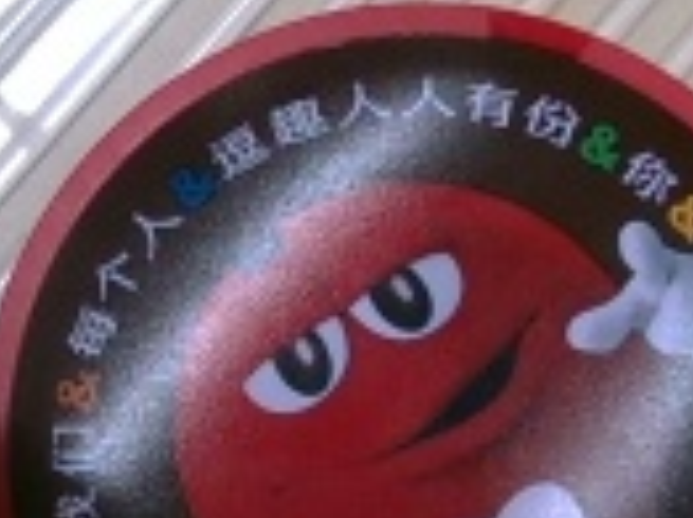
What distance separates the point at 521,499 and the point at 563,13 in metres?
0.103

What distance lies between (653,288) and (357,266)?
0.022 meters

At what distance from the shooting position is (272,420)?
0.273 ft

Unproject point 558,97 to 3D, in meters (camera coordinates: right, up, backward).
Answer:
(0.015, 0.012, -0.087)

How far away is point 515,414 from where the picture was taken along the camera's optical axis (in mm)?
83

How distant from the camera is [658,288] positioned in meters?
0.085

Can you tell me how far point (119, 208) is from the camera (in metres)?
0.086

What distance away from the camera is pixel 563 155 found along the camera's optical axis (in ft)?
0.283

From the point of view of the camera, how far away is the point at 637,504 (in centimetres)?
8.3

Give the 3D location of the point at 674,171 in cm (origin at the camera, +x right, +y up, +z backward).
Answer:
(2.4, 0.6, -8.6)

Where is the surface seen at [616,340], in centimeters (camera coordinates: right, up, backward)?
(2.0, -0.6, -8.4)

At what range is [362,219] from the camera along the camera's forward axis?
85 millimetres

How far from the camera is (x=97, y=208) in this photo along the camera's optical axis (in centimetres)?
8.6

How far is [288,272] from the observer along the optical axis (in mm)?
85

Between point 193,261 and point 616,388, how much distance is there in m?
0.032

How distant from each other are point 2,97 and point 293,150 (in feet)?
0.307

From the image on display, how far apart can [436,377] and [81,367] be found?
2.6 cm
